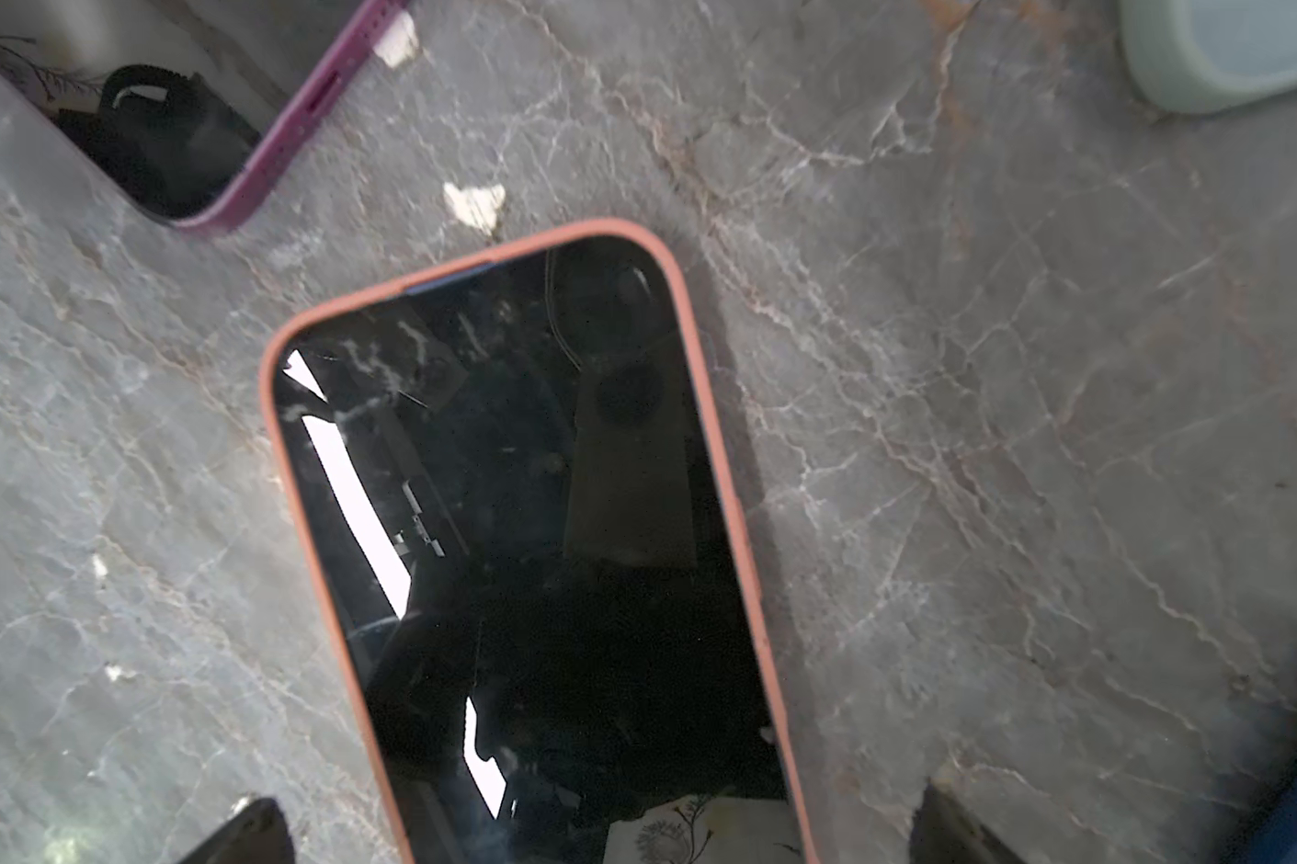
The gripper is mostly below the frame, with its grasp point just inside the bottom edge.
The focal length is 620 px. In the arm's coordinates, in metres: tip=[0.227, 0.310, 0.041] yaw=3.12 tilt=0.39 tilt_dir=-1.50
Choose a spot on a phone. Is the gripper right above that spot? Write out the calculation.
Phone: pixel (495, 428)
Spot straight below the gripper: (593, 768)
Error right in the picture ~ -0.016 m
Error up in the picture ~ 0.058 m
Picture right, in the arm's axes = (cos(yaw), sin(yaw)) = (cos(3.12), sin(3.12)) = (-1.000, 0.022)
Picture up, in the arm's axes = (-sin(yaw), cos(yaw)) = (-0.022, -1.000)
Move = error right * picture right + error up * picture up = -0.016 * (-1.000, 0.022) + 0.058 * (-0.022, -1.000) = (0.015, -0.058) m
Target = tip + move = (0.227, 0.310) + (0.015, -0.058) = (0.242, 0.252) m
Length of the move = sqrt(0.015**2 + (-0.058)**2) = 0.060 m
Lined up (within 0.02 m)? 0.060 >= 0.02, so no
